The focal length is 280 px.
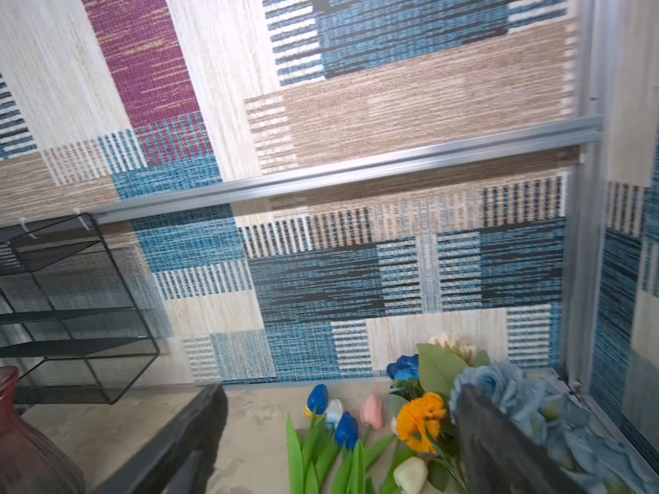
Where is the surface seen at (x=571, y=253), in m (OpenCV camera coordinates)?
(0.382, 0.010, 0.423)

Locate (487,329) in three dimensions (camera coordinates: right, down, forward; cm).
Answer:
(29.3, 14.2, 50.4)

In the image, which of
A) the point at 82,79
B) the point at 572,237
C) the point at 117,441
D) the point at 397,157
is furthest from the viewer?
the point at 117,441

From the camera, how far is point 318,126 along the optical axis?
17.42 inches

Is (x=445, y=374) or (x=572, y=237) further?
(x=572, y=237)

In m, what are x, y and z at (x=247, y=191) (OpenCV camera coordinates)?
(-0.129, -0.084, 0.448)

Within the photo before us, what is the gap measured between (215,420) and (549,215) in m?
0.53

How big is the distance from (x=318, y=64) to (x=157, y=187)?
0.35 m

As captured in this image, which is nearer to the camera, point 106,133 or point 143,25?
point 143,25

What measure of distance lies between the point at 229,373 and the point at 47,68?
613 millimetres

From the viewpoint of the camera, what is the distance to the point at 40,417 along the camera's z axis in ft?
2.12

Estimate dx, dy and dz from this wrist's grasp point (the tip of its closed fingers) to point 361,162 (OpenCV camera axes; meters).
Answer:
(0.044, -0.164, 0.303)

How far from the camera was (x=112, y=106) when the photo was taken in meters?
0.48

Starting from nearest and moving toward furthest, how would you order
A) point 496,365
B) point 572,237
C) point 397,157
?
1. point 496,365
2. point 397,157
3. point 572,237

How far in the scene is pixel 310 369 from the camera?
0.60 m

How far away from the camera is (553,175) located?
41.0cm

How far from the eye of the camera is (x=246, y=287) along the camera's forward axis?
571mm

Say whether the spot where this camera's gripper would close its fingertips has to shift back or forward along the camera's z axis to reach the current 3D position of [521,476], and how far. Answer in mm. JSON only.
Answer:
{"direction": "back", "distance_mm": 34}

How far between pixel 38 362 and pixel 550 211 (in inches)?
44.22

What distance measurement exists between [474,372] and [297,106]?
42.9 cm

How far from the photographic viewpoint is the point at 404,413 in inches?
14.29

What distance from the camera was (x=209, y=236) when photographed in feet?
1.79

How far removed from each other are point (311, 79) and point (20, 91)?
509 millimetres

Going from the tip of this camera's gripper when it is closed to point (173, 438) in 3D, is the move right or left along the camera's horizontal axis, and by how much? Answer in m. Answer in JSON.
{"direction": "left", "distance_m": 0.041}

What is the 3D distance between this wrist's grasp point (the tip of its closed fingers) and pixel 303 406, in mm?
478

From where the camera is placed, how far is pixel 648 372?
34.5 cm
